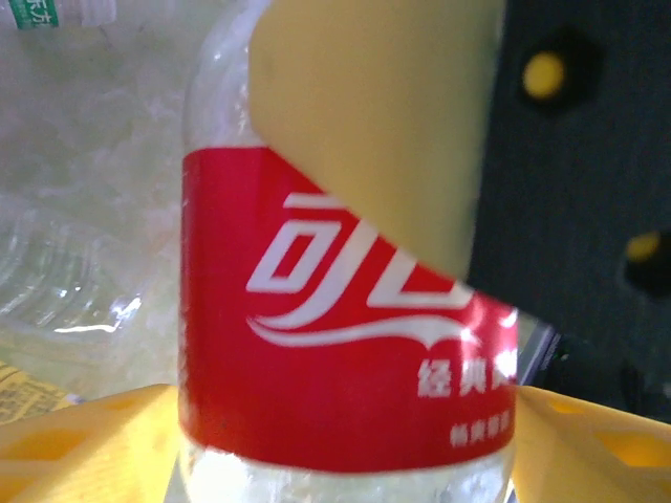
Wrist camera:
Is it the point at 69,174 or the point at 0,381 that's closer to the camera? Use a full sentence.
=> The nearer to the camera, of the point at 69,174 and the point at 0,381, is the point at 0,381.
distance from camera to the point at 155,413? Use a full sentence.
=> The point at 155,413 appears at a camera distance of 8.2 centimeters.
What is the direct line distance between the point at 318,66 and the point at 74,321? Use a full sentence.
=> The distance from the point at 318,66 to the point at 74,321 is 22.8 centimeters.
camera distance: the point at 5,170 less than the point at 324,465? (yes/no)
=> no
